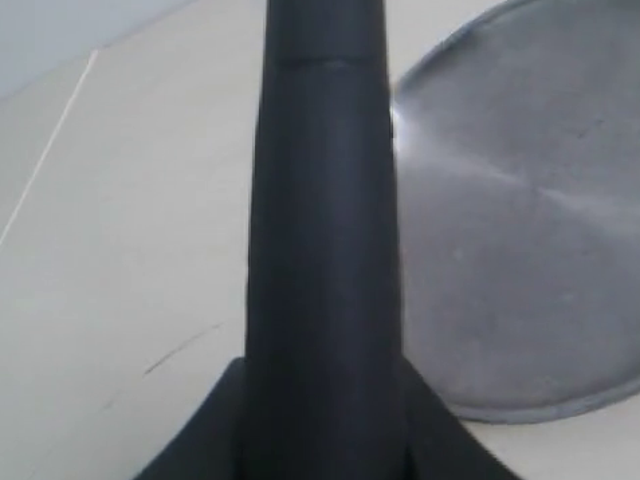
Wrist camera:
How far off is pixel column 28, row 77 from whoever took this picture?
32.5 inches.

depth check: pixel column 302, row 69 beyond pixel column 405, row 22? Yes or no?
No.

Along the viewing direction, how far away is pixel column 142, row 35?
25.0 inches.

please estimate depth for pixel column 301, row 343
3.0 inches.

Is it more than 6.1 inches from the camera to pixel column 235, row 290? Yes or no?
Yes.

Checking: how far is pixel column 536, row 417 from my camera right now?
8.6 inches.

